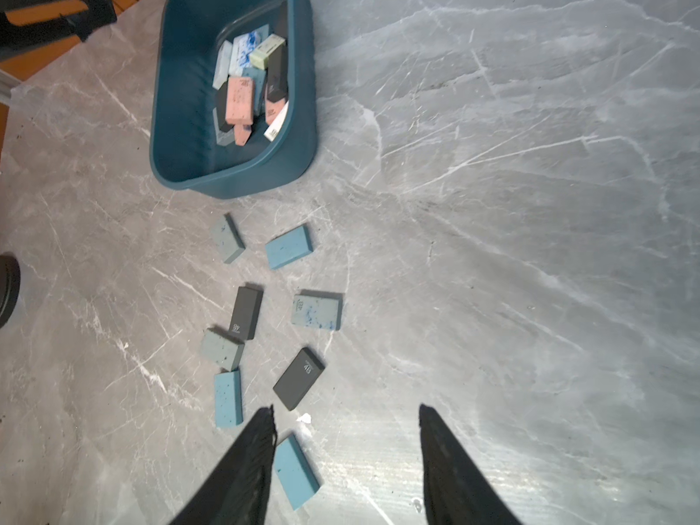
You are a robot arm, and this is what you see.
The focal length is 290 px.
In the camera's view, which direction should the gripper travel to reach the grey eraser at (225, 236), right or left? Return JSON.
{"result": "left"}
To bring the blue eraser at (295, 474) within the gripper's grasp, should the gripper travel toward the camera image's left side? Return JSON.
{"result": "yes"}
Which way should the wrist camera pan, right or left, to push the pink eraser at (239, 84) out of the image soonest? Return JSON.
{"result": "right"}
